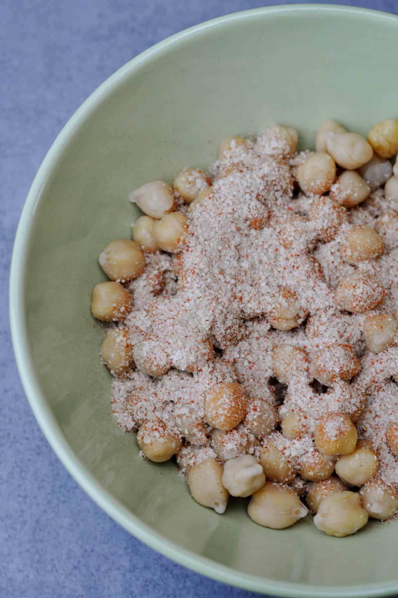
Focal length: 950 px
- open gripper how much for the chickpea at (276, 506) in millimeters?
= 10
